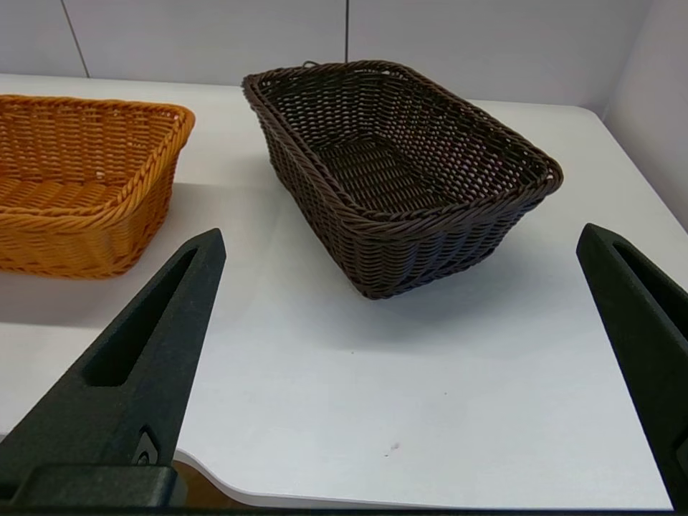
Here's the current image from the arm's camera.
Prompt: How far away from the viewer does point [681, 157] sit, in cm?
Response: Depth: 58.7 centimeters.

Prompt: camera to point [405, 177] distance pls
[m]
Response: 0.550 meters or so.

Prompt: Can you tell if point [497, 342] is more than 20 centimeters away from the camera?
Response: yep

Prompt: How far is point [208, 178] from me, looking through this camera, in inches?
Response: Roughly 21.8 inches from the viewpoint.

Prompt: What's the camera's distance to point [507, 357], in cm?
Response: Close to 38.6 centimeters.

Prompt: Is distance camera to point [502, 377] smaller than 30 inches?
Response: yep

